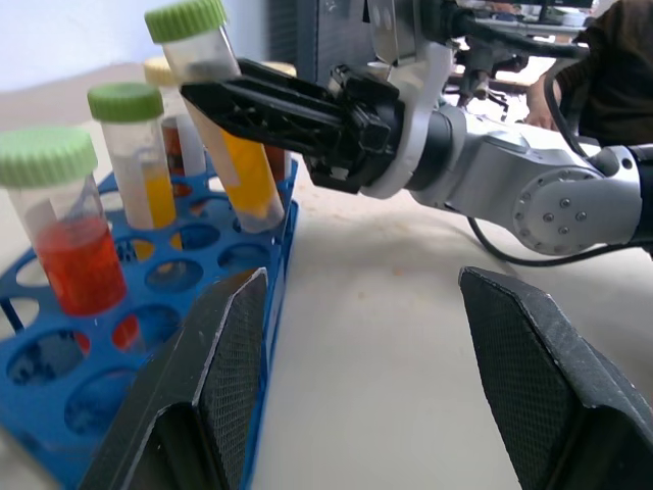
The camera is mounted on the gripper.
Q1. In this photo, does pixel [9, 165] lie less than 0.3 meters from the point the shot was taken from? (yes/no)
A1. Yes

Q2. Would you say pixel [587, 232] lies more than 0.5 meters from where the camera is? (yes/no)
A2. No

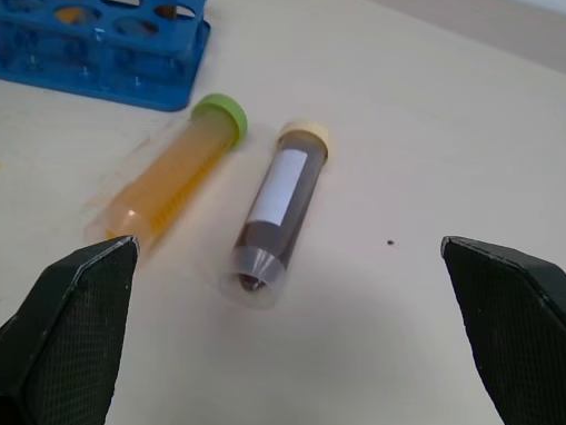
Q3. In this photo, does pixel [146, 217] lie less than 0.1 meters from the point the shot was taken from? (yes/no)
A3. No

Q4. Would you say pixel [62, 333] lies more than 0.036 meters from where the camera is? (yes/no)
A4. Yes

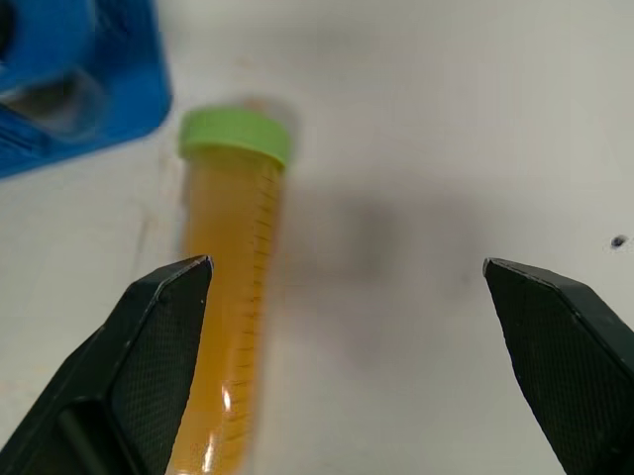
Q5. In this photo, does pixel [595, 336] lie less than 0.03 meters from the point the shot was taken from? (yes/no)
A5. No

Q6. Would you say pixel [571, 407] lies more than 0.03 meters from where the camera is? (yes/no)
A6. Yes

